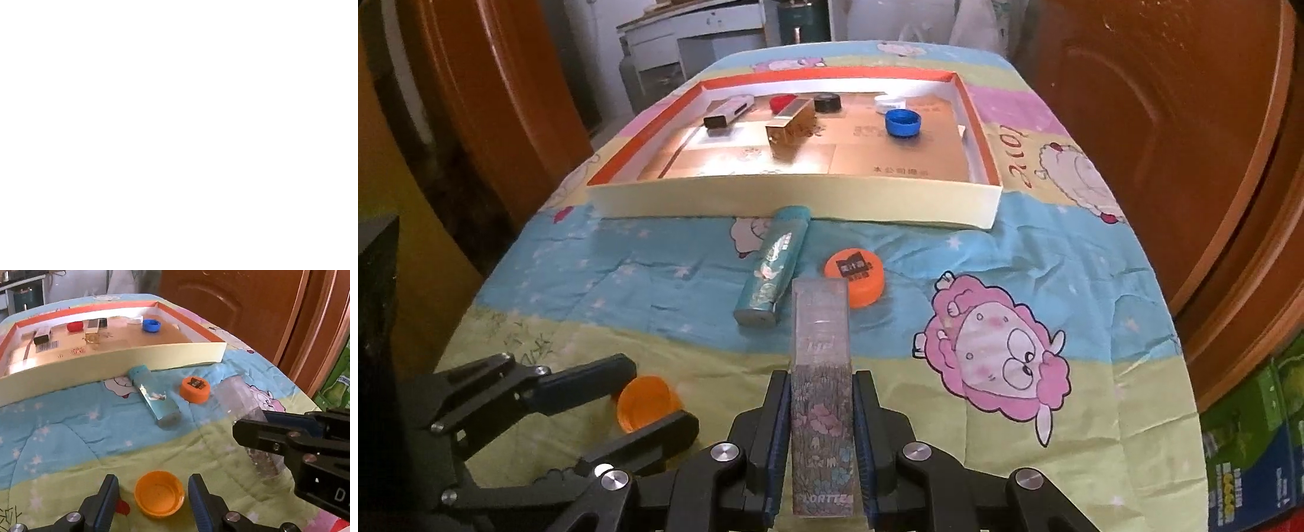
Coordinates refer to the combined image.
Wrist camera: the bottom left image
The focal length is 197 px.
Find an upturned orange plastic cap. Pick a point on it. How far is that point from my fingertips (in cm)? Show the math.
Where the fingertips would meet: pixel (154, 479), depth ≈ 13.1 cm
Upturned orange plastic cap: pixel (160, 494), depth ≈ 12.2 cm
Ahead = object depth - fingertip depth = 12.2 - 13.1 = -0.9 cm
Right of the fingertips ≈ 0.3 cm
Down from the fingertips ≈ 0.8 cm
Distance = √(ahead² + right² + down²) = √((-0.9)² + 0.3² + 0.8²) = 1.2 cm
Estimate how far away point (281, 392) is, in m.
0.230
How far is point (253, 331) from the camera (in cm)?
55.6
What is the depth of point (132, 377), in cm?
19.7
